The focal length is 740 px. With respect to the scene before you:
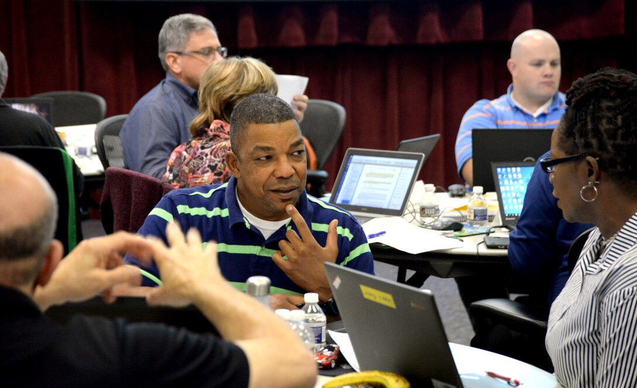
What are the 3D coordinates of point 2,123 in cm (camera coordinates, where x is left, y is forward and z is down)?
(130, 302, -29)

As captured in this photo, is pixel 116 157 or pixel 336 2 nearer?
pixel 116 157

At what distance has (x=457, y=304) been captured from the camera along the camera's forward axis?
427cm

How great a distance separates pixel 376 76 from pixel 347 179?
9.89 feet

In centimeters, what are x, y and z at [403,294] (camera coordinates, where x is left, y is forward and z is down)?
(-14, 123, 17)

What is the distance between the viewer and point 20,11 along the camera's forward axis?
6.04 metres

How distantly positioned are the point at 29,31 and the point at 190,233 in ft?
18.7

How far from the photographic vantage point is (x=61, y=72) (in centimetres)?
623

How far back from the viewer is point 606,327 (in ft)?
4.53

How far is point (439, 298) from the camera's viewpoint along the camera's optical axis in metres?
4.41

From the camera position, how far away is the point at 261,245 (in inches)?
77.7

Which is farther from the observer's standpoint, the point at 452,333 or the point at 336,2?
the point at 336,2

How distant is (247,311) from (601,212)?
918mm

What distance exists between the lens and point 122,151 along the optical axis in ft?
11.8

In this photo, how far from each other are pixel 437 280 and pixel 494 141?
164 cm

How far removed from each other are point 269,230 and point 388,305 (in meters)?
0.77

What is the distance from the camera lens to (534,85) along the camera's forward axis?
160 inches

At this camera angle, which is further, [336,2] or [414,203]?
[336,2]

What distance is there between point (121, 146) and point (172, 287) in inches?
103

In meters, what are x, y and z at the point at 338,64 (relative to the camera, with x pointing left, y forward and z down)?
(-0.17, 6.16, -1.08)

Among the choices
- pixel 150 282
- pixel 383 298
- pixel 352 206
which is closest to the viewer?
pixel 383 298

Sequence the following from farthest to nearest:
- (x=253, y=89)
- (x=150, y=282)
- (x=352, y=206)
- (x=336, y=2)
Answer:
(x=336, y=2)
(x=352, y=206)
(x=253, y=89)
(x=150, y=282)

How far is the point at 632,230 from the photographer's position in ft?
4.94
